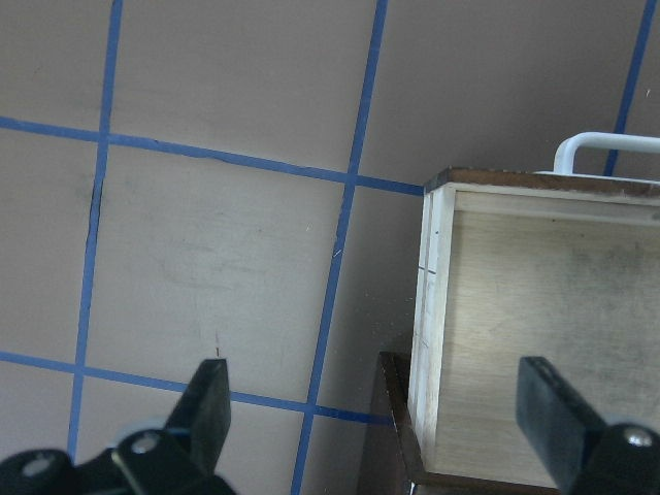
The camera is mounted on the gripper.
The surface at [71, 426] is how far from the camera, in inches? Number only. 19.5
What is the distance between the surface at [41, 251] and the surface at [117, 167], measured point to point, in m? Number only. 0.113
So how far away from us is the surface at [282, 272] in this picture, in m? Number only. 0.473
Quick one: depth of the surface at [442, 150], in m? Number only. 0.456
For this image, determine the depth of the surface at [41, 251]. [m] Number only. 0.473
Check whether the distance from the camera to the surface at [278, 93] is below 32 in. Yes.
